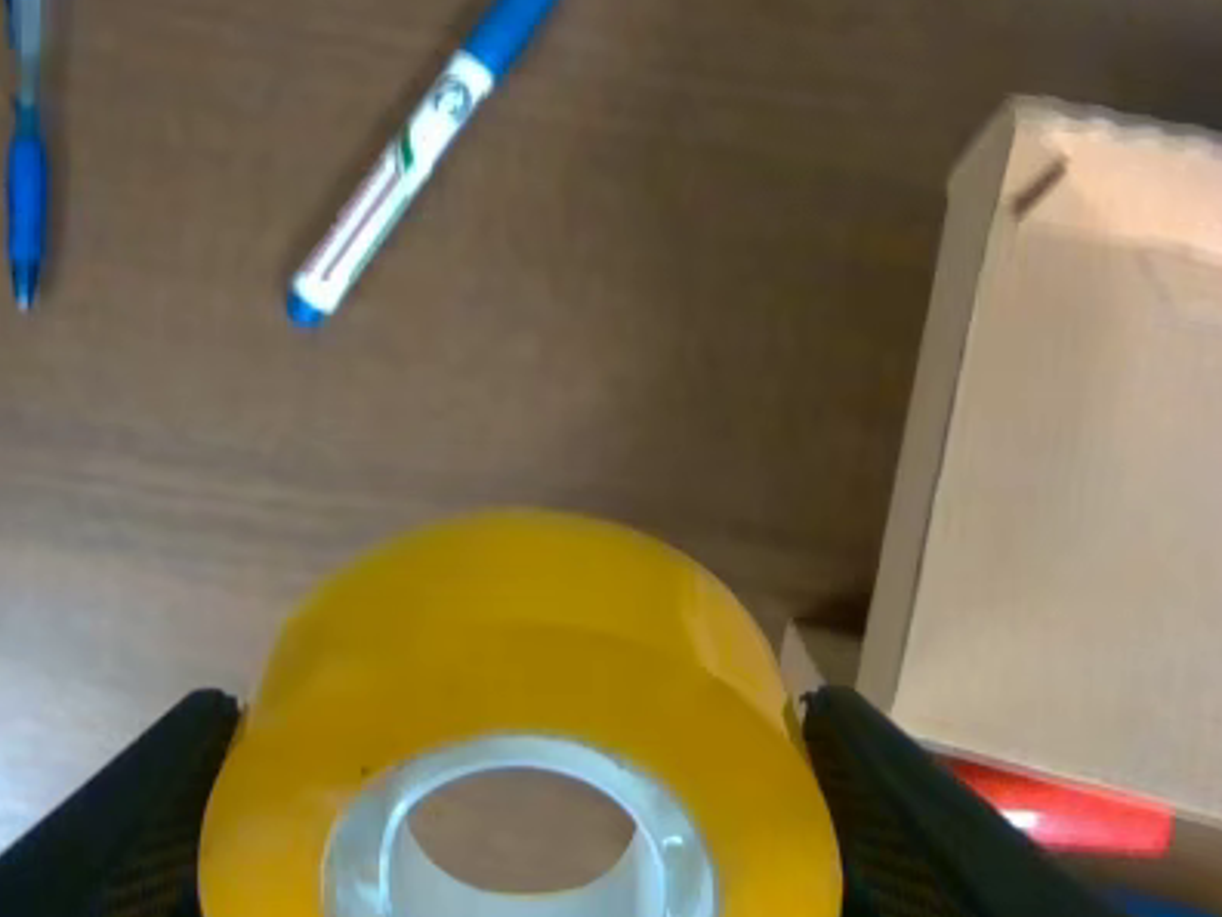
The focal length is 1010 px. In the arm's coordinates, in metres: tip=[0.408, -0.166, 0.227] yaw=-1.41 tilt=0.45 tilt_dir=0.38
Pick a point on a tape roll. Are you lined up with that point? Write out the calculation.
Tape roll: at (523, 643)
Where the gripper would land: (606, 473)
Offset right in the picture ~ 0.002 m
Offset up in the picture ~ 0.016 m, after correcting for the viewing angle (in raw pixels, the point is below the landing spot)
Picture right, in the arm's axes = (cos(yaw), sin(yaw)) = (cos(-1.41), sin(-1.41)) = (0.160, -0.987)
Picture up, in the arm's axes = (-sin(yaw), cos(yaw)) = (0.987, 0.160)
Move = offset right * picture right + offset up * picture up = 0.002 * (0.160, -0.987) + 0.016 * (0.987, 0.160) = (0.016, 0.001) m
New position = tip + move = (0.408, -0.166) + (0.016, 0.001) = (0.424, -0.165) m
Distance to move = sqrt(0.016**2 + 0.001**2) = 0.016 m
Lined up (within 0.02 m)? 0.016 < 0.02, so yes
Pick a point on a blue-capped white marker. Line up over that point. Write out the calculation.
Blue-capped white marker: at (516, 13)
Where the gripper would land: (606, 473)
Offset right in the picture ~ -0.030 m
Offset up in the picture ~ 0.147 m
Picture right, in the arm's axes = (cos(yaw), sin(yaw)) = (cos(-1.41), sin(-1.41)) = (0.160, -0.987)
Picture up, in the arm's axes = (-sin(yaw), cos(yaw)) = (0.987, 0.160)
Move = offset right * picture right + offset up * picture up = -0.030 * (0.160, -0.987) + 0.147 * (0.987, 0.160) = (0.140, 0.053) m
New position = tip + move = (0.408, -0.166) + (0.140, 0.053) = (0.548, -0.113) m
Distance to move = sqrt(0.140**2 + 0.053**2) = 0.150 m
Already lined up (within 0.02 m)? 0.150 >= 0.02, so no
